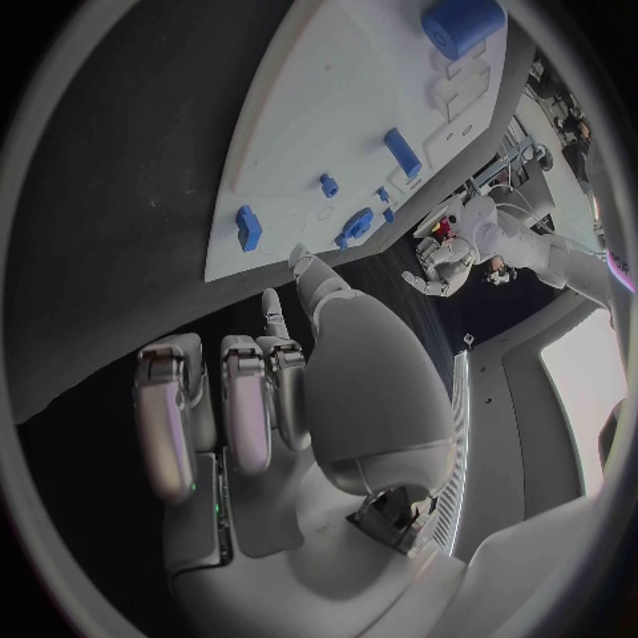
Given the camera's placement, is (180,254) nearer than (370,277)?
Yes

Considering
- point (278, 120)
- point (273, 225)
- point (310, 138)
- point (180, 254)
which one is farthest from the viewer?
point (273, 225)

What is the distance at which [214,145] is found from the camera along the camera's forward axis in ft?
0.26

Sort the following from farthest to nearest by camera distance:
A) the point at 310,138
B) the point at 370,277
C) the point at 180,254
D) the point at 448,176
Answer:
the point at 370,277 → the point at 448,176 → the point at 180,254 → the point at 310,138

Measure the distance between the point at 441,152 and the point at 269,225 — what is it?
289 millimetres

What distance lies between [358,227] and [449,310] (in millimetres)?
3143

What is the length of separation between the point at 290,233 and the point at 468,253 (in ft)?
1.18

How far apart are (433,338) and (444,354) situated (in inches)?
16.95

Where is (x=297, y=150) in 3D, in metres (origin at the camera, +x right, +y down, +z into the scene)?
(-0.011, -0.089, 0.097)

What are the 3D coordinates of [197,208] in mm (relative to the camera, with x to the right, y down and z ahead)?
(-88, -67, 108)

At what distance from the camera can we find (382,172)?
19.2 cm

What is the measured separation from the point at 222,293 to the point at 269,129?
0.666ft

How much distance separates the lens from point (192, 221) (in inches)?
4.46

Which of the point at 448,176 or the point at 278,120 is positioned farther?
the point at 448,176

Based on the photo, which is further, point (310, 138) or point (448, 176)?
point (448, 176)

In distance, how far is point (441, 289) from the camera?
323mm

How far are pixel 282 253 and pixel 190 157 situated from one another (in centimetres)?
16.8

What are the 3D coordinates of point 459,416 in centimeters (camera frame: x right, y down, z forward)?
(164.0, 88.4, 150.5)

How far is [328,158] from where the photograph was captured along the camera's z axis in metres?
0.12

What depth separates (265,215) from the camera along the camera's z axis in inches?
6.14

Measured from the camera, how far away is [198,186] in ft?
0.31

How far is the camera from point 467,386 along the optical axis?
1.80 metres

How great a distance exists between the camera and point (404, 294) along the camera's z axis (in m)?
1.63
